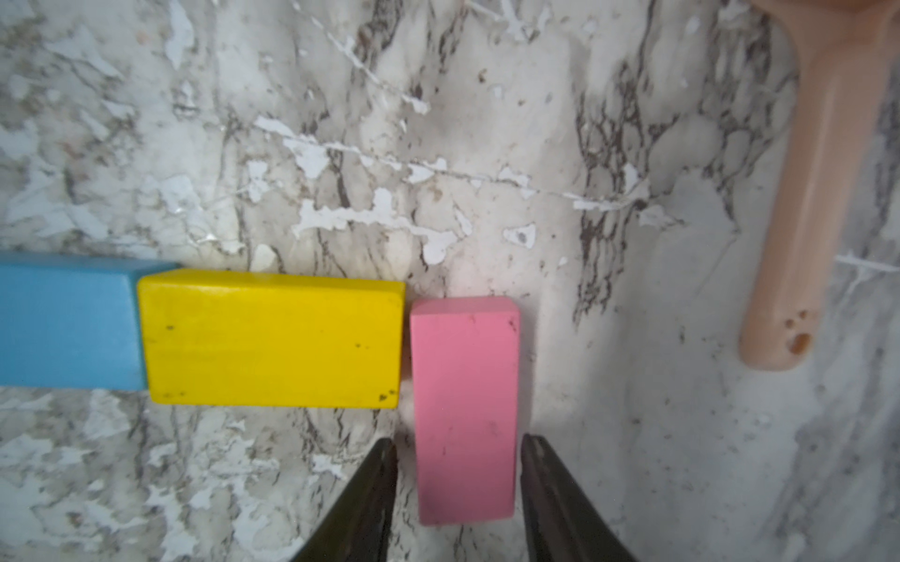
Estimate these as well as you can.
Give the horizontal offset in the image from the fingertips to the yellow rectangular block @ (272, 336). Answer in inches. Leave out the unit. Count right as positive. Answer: -1.7
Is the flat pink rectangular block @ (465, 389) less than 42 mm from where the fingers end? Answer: yes
